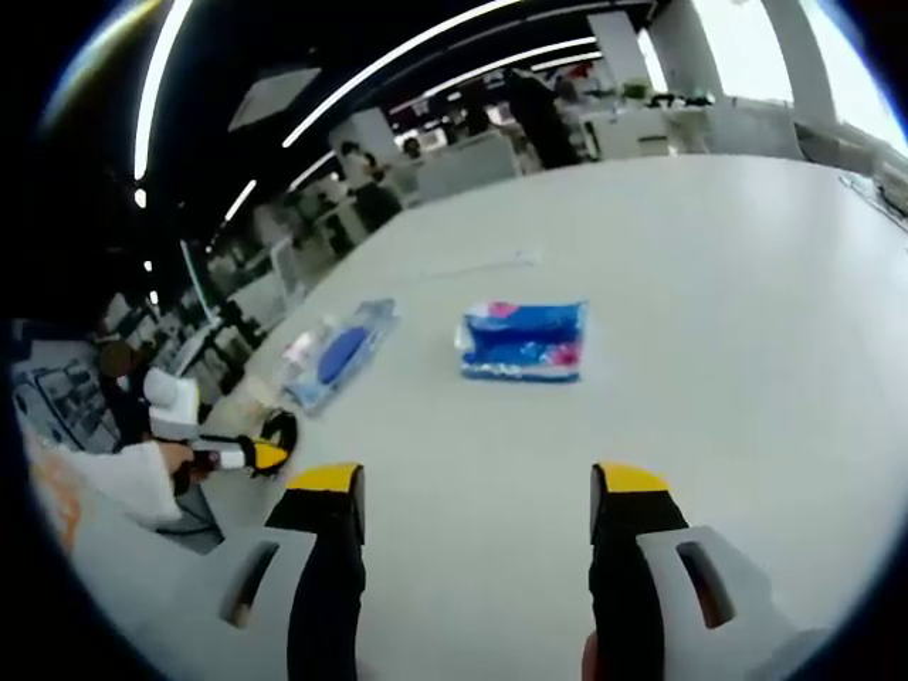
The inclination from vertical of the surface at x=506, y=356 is 79°.
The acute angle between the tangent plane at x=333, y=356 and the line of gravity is 84°.
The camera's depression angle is 35°.
